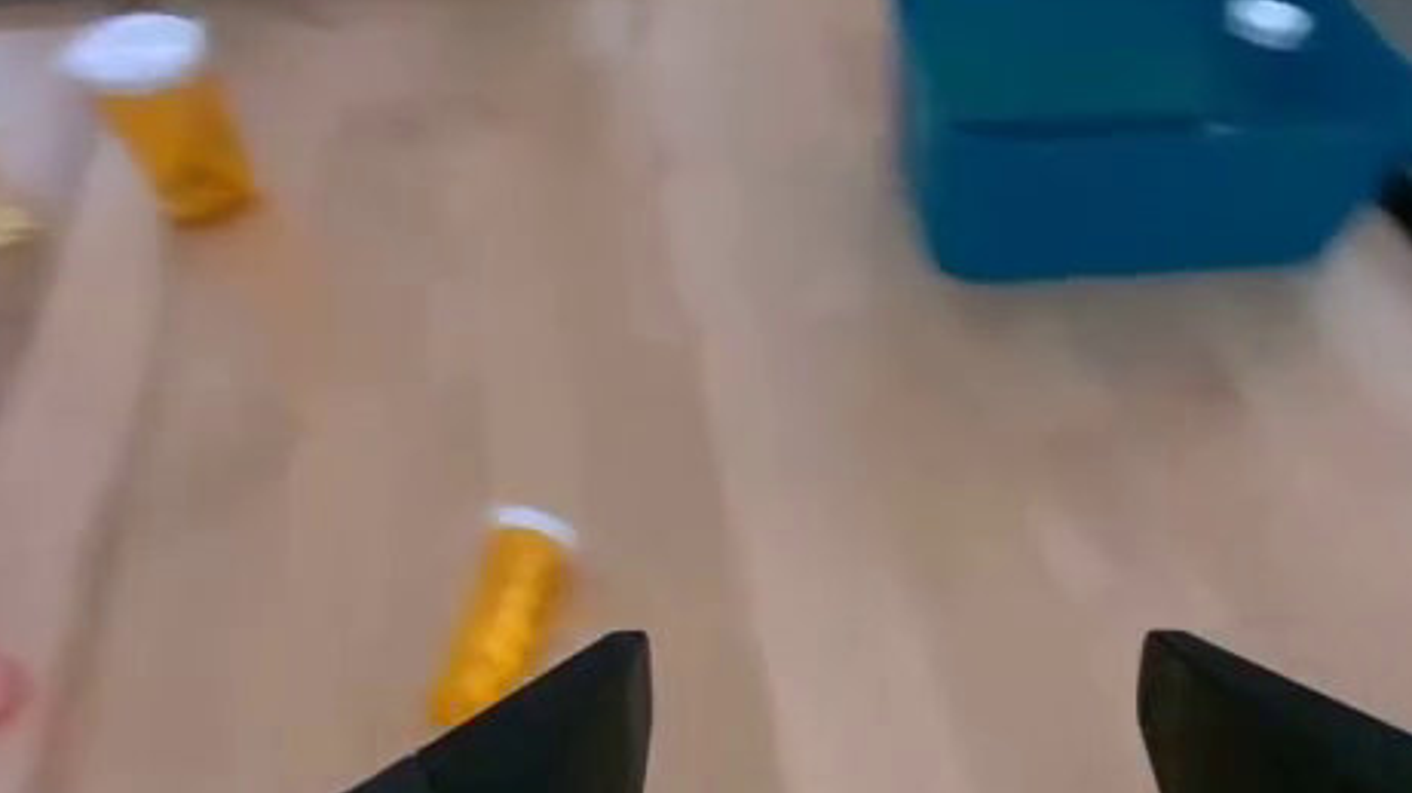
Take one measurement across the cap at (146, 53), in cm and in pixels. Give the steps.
Physical size ≈ 4.9 cm
Edges: (62, 53), (206, 53)
Apparent size = 206 − 62 = 144 px
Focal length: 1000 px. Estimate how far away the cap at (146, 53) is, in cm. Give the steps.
Distance = focal length × physical size ÷ apparent size = 1000 × 4.9 ÷ 144 = 34.0 cm
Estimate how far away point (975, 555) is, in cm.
30.7
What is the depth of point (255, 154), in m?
0.424
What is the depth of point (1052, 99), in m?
0.443
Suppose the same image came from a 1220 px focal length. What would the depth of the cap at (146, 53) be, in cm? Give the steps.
Distance = focal length × physical size ÷ apparent size = 1220 × 4.9 ÷ 144 = 41.5 cm
